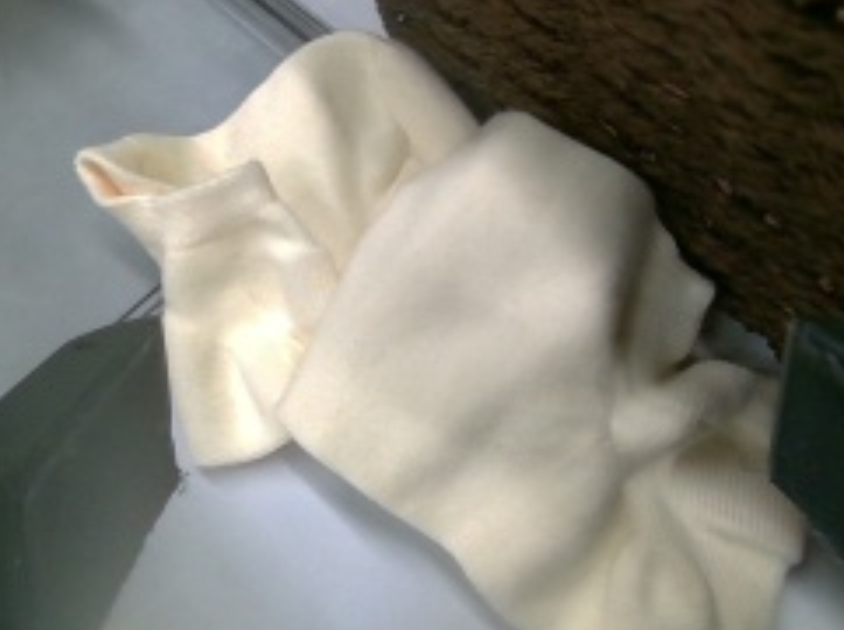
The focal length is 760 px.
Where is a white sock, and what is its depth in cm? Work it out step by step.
Position in the image: (502, 397)
Endpoints: (373, 232), (783, 578)
Size in pixels = sqrt((783 - 373)**2 + (578 - 232)**2) = 536 px
True size ~ 10.8 cm
Depth = focal length * true size / size in pixels = 760 * 10.8 / 536 = 15.3 cm
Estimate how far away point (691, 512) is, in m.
0.158
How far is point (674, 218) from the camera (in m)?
0.162
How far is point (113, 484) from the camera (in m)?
0.080
